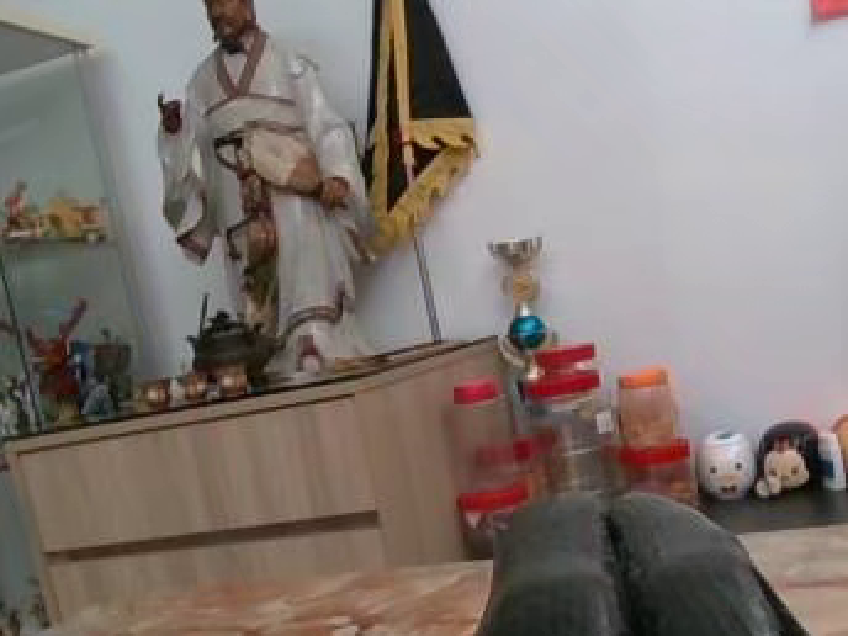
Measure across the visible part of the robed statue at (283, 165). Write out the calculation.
Physical size: about 32.2 cm
Endpoints: (175, 230), (349, 126)
Size in pixels = sqrt((349 - 175)^2 + (230 - 126)^2) = 203 px
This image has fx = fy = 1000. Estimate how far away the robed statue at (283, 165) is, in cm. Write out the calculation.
Distance = focal length * physical size / size in pixels = 1000 * 32.2 / 203 = 158.6 cm
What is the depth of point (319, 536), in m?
1.276
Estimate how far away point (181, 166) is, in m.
1.566
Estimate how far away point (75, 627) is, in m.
0.938
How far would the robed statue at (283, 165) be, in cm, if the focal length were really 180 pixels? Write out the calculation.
Distance = focal length * physical size / size in pixels = 180 * 32.2 / 203 = 28.6 cm
